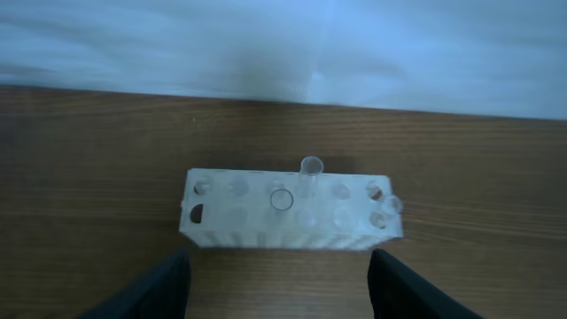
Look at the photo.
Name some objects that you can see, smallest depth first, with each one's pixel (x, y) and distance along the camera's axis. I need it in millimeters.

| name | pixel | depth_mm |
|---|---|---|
| white test tube rack | [221, 207] | 236 |
| clear glass test tube | [281, 200] | 243 |
| clear glass test tube | [392, 206] | 249 |

